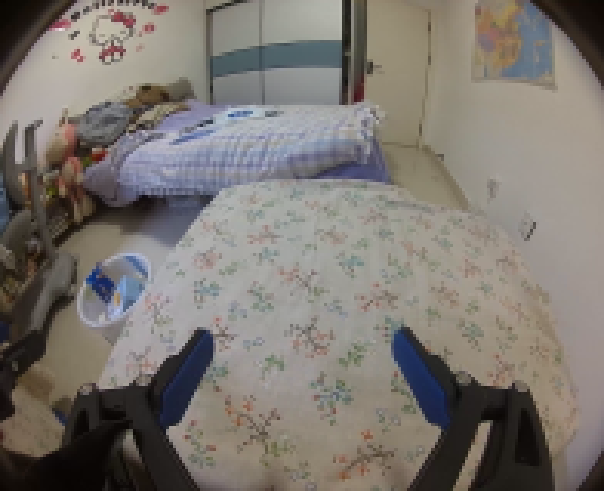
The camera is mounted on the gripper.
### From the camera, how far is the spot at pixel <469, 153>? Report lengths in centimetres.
The camera is 115.5 cm from the spot at pixel <469, 153>.

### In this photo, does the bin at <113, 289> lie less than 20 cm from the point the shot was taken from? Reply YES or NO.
NO.

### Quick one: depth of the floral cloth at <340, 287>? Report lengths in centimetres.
It's about 31.3 cm away.

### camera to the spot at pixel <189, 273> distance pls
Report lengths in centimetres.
33.0 cm or so.

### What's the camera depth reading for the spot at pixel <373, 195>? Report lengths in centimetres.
The camera is 48.1 cm from the spot at pixel <373, 195>.

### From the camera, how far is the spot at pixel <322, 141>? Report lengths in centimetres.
The depth is 50.9 cm.

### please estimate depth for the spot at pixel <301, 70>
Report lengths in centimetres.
It's about 175.4 cm away.

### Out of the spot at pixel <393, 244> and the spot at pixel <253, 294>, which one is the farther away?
The spot at pixel <393, 244> is more distant.

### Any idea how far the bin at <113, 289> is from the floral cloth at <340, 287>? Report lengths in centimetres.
Roughly 42.3 cm in a straight line.

